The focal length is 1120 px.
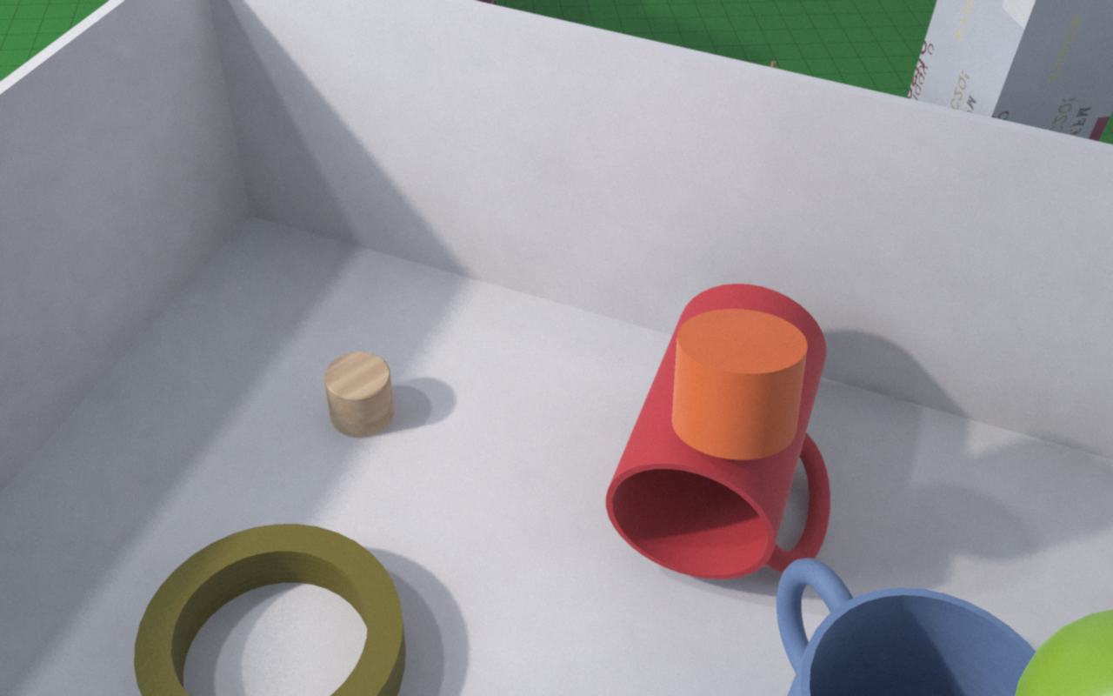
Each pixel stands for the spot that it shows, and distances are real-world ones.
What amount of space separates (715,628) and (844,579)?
0.066 metres

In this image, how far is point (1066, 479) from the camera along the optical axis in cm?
54.9

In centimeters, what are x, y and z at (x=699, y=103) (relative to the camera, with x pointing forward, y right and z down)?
(50.5, 6.4, -11.0)

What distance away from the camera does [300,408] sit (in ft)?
1.833

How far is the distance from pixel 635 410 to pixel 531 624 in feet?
0.437

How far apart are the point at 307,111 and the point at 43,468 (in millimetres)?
220

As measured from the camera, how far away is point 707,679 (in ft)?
1.526

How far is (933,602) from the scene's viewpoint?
395 mm

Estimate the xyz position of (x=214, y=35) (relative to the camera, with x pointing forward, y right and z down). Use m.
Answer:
(0.576, -0.175, -0.160)

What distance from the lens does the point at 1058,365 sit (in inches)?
20.96

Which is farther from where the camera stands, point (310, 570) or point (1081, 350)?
point (1081, 350)

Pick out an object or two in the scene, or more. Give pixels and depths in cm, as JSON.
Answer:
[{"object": "mug", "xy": [895, 641], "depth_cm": 41.6}]

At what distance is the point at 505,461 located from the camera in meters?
0.541

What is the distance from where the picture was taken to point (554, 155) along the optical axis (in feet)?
1.814

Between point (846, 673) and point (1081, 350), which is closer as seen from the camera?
point (846, 673)

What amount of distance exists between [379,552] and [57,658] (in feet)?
0.448

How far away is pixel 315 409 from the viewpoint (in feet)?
1.834

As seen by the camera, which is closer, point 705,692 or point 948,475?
point 705,692
